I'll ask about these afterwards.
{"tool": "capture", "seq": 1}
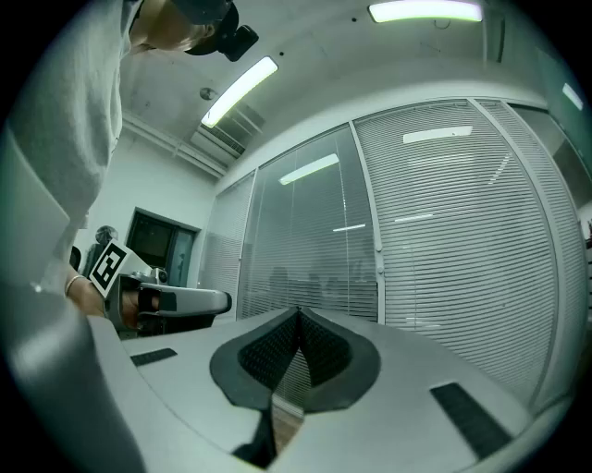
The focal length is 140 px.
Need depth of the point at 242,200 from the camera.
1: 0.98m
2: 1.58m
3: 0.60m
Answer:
2
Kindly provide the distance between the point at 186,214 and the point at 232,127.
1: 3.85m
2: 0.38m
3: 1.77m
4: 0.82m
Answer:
3
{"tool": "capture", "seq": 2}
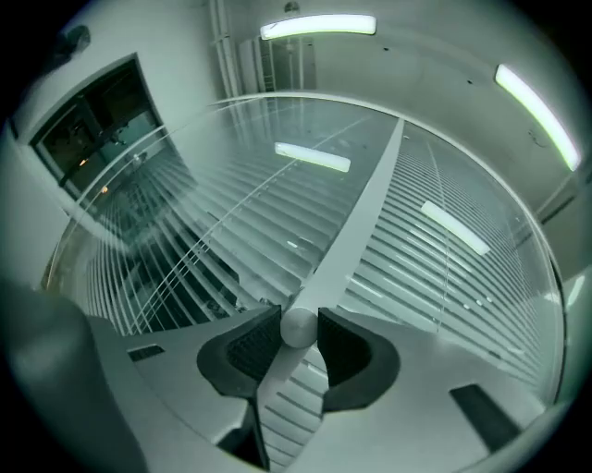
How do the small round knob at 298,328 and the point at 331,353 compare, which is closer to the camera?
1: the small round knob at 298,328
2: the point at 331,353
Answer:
2
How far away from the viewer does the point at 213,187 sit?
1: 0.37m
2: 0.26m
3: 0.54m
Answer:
2
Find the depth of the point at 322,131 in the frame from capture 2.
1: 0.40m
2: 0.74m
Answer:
1
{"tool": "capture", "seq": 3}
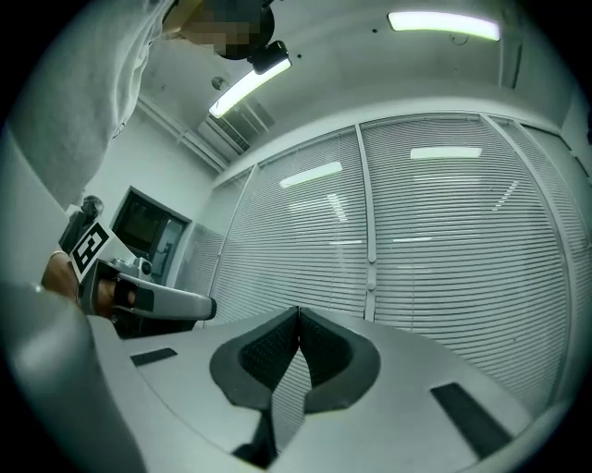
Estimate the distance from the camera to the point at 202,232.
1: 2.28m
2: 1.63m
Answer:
2
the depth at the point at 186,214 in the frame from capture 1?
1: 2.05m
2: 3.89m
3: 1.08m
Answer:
1
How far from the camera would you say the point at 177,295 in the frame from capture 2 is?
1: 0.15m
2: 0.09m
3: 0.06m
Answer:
1
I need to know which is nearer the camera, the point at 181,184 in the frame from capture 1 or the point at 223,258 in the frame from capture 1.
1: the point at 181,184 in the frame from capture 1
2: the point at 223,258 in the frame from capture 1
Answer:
2
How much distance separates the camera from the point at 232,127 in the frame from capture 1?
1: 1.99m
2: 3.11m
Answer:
1
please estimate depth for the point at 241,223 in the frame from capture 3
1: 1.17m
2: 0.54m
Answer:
1
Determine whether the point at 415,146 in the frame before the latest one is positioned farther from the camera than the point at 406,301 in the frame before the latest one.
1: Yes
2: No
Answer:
1
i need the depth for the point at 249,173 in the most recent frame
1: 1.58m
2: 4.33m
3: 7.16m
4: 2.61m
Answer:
1
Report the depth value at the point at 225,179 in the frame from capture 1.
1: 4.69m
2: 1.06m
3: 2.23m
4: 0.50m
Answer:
3
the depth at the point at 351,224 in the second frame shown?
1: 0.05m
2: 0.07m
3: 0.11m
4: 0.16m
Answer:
4
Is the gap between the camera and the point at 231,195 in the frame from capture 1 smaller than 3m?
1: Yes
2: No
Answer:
1
